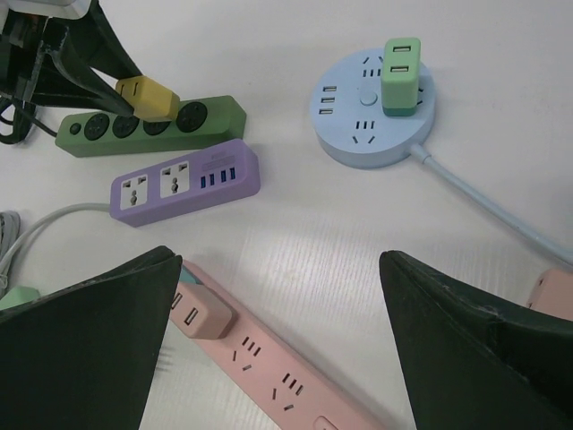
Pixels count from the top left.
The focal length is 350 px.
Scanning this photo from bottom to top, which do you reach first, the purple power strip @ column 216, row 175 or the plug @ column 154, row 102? The purple power strip.
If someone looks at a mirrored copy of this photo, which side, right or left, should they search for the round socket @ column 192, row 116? Right.
